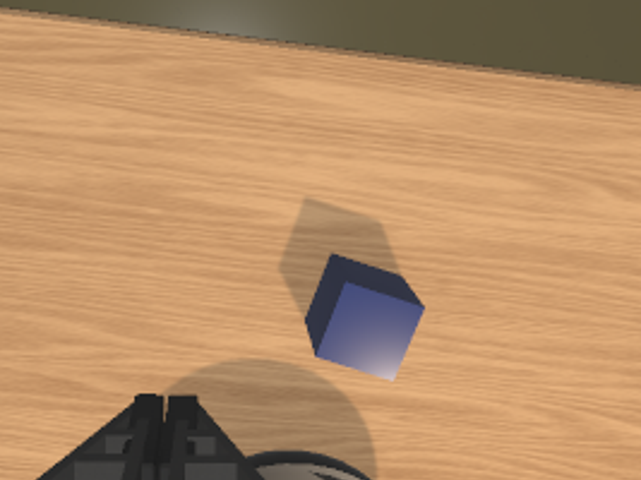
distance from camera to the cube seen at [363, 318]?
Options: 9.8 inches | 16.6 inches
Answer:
9.8 inches
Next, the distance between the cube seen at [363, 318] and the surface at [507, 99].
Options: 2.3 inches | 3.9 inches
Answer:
3.9 inches
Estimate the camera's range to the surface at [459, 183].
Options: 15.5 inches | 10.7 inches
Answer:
10.7 inches
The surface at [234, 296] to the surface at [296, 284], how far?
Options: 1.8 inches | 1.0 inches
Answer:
1.0 inches
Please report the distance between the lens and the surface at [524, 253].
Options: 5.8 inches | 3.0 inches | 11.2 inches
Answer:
11.2 inches
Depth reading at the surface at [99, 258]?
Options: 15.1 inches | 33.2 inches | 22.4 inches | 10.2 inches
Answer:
10.2 inches
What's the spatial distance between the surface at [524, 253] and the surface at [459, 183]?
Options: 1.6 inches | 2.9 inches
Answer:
1.6 inches
